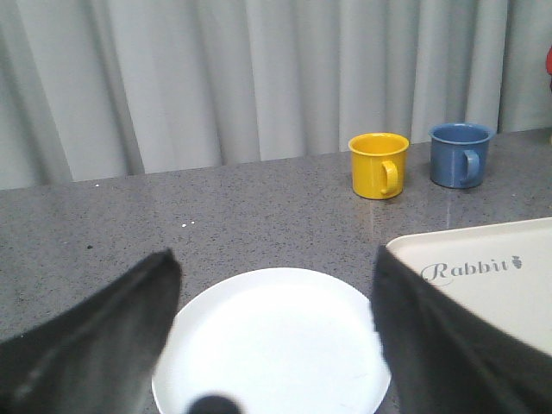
Edge to edge, how wide is the yellow mug? 6.8 centimeters
